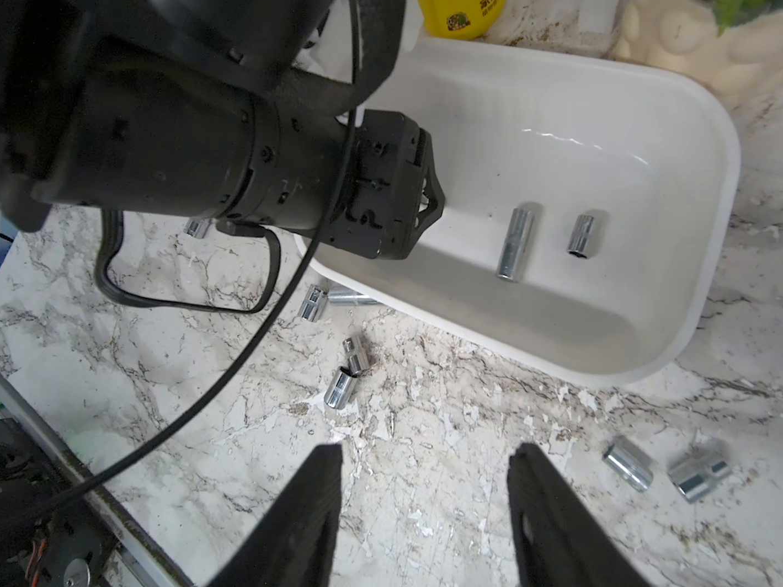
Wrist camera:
- If the gripper moved sideways into the long socket at column 515, row 243, which side of the gripper, left or right, would trail behind the contact, as the camera sees it?
= left
- After flipping this image so top swaps with bottom, is the storage box at column 726, row 186 on the left or right?
= right
